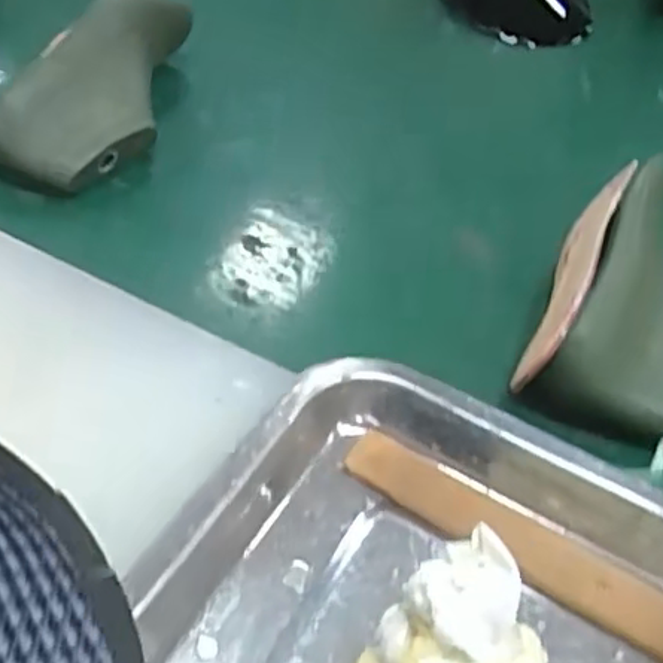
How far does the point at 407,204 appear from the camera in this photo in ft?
1.860

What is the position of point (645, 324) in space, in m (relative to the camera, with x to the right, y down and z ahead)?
(0.153, -0.004, 0.421)

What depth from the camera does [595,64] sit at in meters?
0.676

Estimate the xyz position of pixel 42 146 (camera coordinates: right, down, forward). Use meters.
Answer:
(-0.174, -0.111, 0.516)

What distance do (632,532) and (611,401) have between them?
9.6cm

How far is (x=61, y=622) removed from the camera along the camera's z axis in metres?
0.188

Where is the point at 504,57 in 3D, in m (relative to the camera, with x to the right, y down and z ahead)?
(0.138, -0.218, 0.681)

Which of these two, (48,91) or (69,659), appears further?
(48,91)

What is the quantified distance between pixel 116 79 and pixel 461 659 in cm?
42.3

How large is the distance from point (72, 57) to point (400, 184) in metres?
0.228

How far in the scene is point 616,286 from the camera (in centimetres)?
42.8

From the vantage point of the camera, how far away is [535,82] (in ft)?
2.160

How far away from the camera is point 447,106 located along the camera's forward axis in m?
0.649

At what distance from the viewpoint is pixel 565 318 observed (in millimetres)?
417

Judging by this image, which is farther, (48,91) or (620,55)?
(620,55)

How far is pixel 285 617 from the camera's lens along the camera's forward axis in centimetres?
30.2

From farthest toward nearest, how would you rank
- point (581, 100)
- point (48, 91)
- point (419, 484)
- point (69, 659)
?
1. point (581, 100)
2. point (48, 91)
3. point (419, 484)
4. point (69, 659)

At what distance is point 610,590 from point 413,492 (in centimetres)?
7.9

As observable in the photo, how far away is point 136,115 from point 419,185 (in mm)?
189

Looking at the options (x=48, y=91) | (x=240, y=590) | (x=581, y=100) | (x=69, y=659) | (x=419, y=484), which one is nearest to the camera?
(x=69, y=659)

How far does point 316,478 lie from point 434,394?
5.8 cm

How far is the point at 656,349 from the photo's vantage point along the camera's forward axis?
42.0cm

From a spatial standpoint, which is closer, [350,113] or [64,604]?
[64,604]
